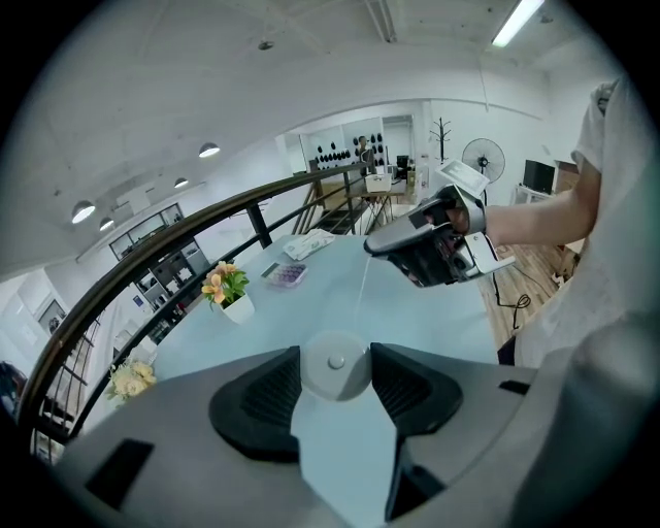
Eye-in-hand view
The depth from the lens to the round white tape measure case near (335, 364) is 88 millimetres.
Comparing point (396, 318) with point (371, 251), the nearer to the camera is point (371, 251).
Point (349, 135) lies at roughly 3624 millimetres from the camera.
